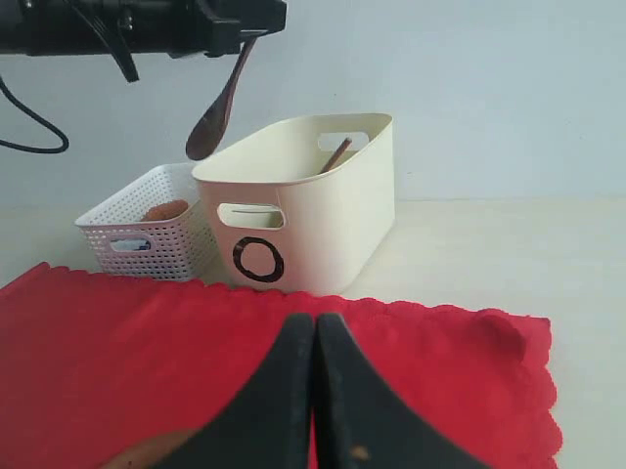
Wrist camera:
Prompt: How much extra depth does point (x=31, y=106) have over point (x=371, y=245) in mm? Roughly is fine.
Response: about 223 mm

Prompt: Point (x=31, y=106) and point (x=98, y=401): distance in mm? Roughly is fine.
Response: about 565 mm

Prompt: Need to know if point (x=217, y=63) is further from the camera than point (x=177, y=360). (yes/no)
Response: yes

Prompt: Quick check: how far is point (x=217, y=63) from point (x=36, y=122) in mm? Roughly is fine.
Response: about 338 mm

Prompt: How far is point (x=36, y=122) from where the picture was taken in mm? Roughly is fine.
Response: about 780 mm

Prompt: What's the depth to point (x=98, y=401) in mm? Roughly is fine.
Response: about 393 mm

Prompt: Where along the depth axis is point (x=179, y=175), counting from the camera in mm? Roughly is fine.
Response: about 696 mm

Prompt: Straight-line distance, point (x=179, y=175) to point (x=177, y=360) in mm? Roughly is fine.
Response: about 338 mm

